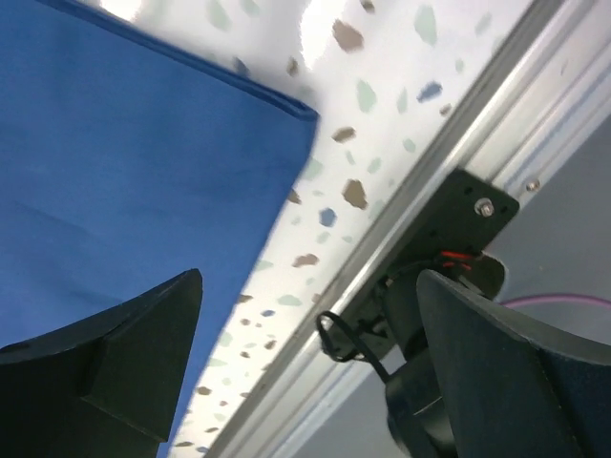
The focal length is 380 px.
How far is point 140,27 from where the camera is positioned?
0.594ft

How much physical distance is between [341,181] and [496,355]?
0.181 m

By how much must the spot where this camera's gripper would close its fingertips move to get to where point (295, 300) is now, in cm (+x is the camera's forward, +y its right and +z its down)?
(16.3, -1.3, 3.6)

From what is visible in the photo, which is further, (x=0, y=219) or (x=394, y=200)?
(x=394, y=200)

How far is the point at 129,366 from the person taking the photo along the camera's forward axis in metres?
0.091

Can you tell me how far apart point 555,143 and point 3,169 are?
1.147ft

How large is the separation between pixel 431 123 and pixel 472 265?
13.7 cm

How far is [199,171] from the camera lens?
0.223 m

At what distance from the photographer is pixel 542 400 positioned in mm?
70

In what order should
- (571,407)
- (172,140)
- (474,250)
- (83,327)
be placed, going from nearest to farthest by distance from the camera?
(571,407) < (83,327) < (172,140) < (474,250)

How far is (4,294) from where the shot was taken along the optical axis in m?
0.242

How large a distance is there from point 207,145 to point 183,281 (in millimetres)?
110

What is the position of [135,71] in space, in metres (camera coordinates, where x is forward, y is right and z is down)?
(0.184, -0.088, -0.081)

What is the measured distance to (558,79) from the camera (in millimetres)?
241

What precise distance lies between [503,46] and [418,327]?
0.612 feet

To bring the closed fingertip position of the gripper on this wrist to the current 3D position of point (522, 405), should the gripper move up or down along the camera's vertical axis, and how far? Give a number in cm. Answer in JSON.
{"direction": "down", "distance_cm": 1.7}

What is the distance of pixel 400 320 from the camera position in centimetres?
27.4

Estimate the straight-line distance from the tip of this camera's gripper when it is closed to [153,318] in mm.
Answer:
63

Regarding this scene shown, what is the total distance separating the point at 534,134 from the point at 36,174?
315 mm

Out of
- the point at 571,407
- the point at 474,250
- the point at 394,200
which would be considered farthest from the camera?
the point at 474,250

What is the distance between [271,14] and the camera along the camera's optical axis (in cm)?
18.9

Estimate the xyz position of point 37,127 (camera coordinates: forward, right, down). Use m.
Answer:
(0.191, -0.142, -0.055)

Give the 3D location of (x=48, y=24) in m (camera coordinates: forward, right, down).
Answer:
(0.166, -0.118, -0.094)

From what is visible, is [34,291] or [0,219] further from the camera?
[34,291]

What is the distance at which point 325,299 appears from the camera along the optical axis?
320 millimetres

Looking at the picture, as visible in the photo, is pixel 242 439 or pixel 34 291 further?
pixel 242 439

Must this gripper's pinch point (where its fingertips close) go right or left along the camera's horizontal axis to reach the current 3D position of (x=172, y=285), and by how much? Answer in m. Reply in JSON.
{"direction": "left", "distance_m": 0.045}
